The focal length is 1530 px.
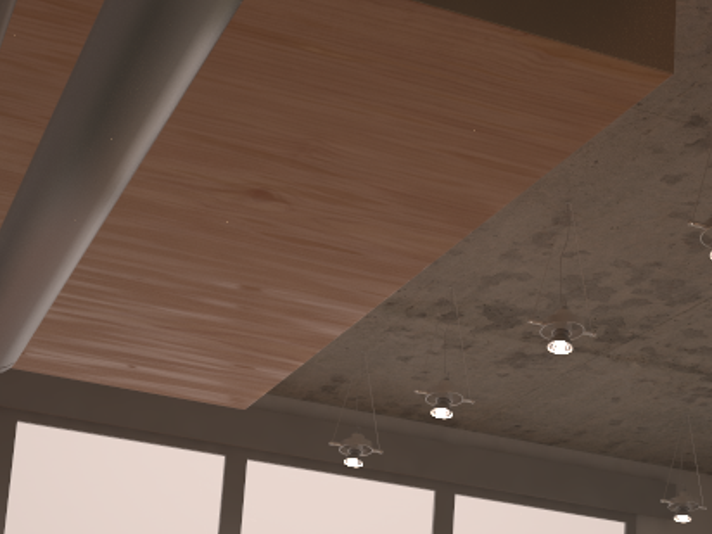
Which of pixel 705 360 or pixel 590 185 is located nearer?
pixel 590 185

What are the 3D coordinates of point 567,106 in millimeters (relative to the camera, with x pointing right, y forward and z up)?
(344, 2590, 254)

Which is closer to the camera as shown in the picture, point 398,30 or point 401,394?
point 398,30

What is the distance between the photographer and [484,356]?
6.18 metres

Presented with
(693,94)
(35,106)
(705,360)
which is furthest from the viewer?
(705,360)

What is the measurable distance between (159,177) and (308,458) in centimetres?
401

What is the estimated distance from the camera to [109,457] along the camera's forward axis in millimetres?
6479

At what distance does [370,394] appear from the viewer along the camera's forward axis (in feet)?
22.2

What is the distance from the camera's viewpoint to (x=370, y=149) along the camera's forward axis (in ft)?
9.12

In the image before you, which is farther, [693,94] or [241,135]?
[693,94]

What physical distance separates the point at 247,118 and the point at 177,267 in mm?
732

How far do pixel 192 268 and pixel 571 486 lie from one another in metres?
4.24

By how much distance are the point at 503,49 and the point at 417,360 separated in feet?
12.8

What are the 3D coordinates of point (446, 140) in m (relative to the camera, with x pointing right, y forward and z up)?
(0.16, 2.73, 0.21)

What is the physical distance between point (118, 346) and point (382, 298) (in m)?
0.81

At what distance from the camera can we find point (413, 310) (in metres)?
5.74

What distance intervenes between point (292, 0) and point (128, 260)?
44.4 inches

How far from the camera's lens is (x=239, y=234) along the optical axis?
3170mm

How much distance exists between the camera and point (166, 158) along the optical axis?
9.41ft

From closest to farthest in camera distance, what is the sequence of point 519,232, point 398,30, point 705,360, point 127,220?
1. point 398,30
2. point 127,220
3. point 519,232
4. point 705,360

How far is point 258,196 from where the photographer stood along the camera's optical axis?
2.99 metres

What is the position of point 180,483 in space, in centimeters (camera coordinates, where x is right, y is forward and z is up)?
(-76, 656, -92)

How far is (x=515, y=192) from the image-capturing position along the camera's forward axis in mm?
2904
